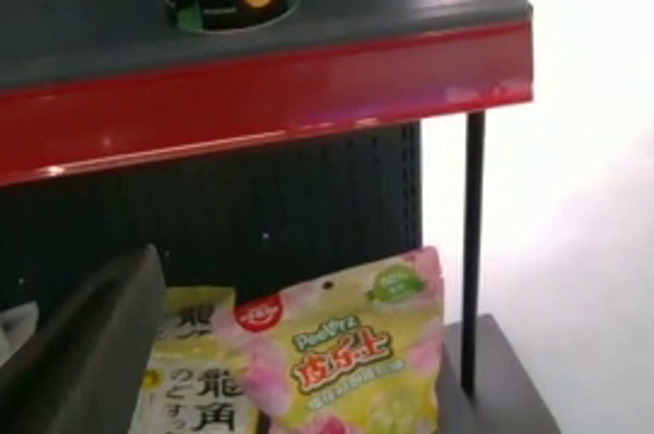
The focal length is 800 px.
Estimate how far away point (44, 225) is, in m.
0.78
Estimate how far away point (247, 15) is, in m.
0.38
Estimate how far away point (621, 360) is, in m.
1.62
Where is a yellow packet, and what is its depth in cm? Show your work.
Location: (334, 341)
Edges: (259, 405), (439, 350)
Apparent span = sqrt((439 - 259)^2 + (405 - 350)^2) = 188 px
Physical span ≈ 15.4 cm
Distance = focal length * physical span / apparent span = 800 * 15.4 / 188 = 65.5 cm
